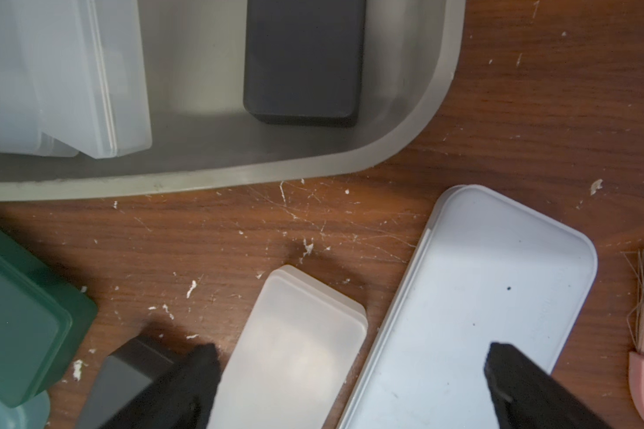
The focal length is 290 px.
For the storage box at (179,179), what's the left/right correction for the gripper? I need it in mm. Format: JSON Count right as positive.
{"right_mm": -75}
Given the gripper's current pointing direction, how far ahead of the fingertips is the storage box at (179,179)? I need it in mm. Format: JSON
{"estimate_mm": 63}
